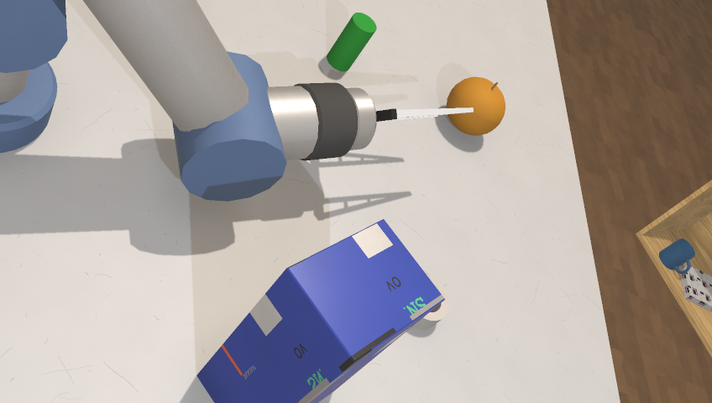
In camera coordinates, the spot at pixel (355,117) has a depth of 64 cm.
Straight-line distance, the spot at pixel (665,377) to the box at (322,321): 205 cm.
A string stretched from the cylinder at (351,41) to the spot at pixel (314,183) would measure 18 cm.
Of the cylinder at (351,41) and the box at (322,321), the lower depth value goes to the box.
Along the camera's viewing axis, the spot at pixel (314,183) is 71 cm out.
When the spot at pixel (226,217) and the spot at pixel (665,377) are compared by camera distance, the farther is the spot at pixel (665,377).
